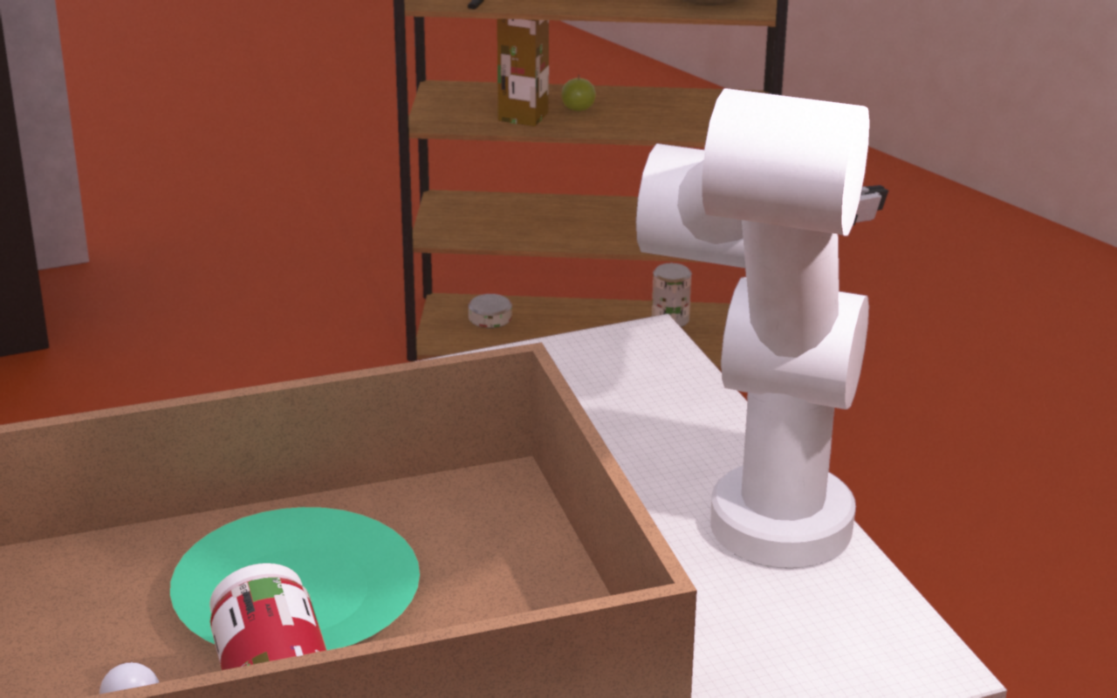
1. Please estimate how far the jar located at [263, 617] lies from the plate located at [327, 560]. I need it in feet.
0.7 feet
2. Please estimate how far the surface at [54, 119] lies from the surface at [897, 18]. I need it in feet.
6.1 feet
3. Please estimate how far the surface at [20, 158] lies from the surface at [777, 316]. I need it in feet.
7.4 feet
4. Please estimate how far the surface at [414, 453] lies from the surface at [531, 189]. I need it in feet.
8.4 feet
